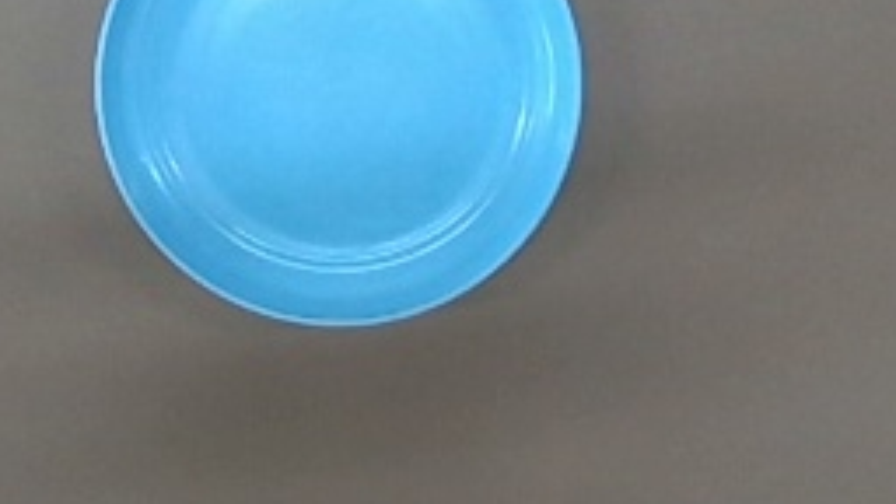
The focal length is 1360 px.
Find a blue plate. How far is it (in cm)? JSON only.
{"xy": [337, 78], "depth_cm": 56.7}
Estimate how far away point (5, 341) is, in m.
0.59
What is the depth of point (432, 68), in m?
0.57
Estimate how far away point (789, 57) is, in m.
0.57
